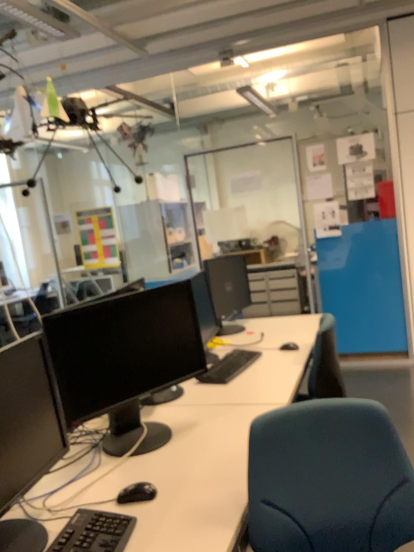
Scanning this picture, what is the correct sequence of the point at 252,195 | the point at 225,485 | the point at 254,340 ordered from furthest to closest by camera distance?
1. the point at 252,195
2. the point at 254,340
3. the point at 225,485

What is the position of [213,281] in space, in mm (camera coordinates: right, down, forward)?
(37, 34, 3227)

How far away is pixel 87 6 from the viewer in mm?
3504

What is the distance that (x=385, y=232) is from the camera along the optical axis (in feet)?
14.8

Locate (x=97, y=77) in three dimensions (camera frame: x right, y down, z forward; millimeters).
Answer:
(-974, -1766, 4761)

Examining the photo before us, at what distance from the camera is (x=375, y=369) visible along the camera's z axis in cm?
453

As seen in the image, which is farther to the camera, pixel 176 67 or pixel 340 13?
pixel 176 67

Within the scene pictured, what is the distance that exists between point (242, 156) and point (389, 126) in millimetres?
1253

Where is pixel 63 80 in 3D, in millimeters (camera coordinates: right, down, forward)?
(-1228, -1673, 4569)

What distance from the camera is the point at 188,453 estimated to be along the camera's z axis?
1.70 meters

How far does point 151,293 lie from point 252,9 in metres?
2.70

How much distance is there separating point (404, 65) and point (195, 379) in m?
3.27

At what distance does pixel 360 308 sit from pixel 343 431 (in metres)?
3.46

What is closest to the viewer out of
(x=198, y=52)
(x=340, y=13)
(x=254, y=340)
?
(x=254, y=340)

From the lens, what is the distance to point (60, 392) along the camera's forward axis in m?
1.61

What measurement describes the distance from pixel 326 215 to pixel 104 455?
3.37m

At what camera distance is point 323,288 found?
188 inches

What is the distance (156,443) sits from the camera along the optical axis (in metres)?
1.80

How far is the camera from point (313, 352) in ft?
8.10

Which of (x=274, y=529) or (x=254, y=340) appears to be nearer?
(x=274, y=529)

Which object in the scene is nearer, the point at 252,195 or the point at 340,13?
the point at 340,13

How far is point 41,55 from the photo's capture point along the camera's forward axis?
3918 millimetres

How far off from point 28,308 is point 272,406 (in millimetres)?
1135
